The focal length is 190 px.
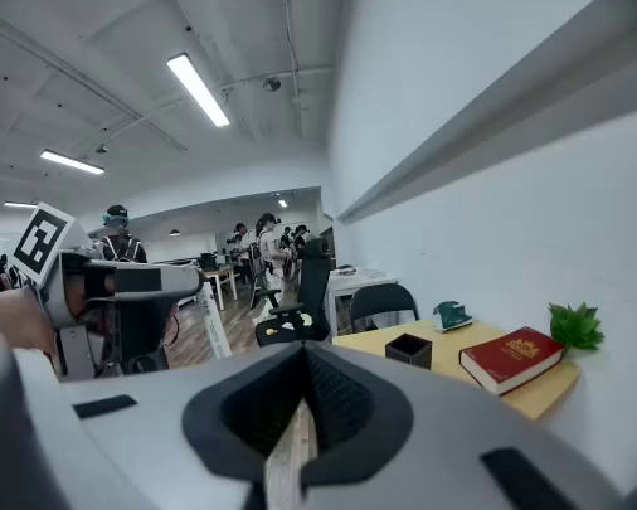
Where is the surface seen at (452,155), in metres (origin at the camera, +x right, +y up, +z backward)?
(0.610, 0.440, -0.706)

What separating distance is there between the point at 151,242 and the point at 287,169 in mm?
4211

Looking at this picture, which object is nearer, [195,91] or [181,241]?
[195,91]

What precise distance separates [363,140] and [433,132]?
92.2 cm

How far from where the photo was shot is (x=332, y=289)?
1488mm

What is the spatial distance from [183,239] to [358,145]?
4764 millimetres

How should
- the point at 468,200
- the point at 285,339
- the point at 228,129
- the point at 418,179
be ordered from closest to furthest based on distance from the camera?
the point at 468,200 → the point at 418,179 → the point at 285,339 → the point at 228,129

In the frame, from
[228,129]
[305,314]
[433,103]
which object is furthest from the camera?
[228,129]

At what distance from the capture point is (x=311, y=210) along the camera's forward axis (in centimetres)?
503.1

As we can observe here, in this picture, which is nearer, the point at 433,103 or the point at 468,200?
the point at 433,103

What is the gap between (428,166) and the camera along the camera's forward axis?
2.947 feet

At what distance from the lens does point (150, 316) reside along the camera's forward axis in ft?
0.46

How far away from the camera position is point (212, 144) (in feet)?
10.69

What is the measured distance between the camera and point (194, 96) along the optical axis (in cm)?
146.3

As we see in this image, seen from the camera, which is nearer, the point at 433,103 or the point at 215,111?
the point at 433,103

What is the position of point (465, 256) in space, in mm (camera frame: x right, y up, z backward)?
(659, -9, -748)

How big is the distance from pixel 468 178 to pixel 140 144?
513.7 cm

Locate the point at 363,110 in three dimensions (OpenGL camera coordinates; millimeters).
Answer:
(363, 1112, -1241)

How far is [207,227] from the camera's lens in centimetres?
433.2

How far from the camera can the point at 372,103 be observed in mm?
1070

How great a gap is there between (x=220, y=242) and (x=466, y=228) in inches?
189.77

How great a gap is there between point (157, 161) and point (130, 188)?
3.246ft

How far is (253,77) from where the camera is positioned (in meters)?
1.65
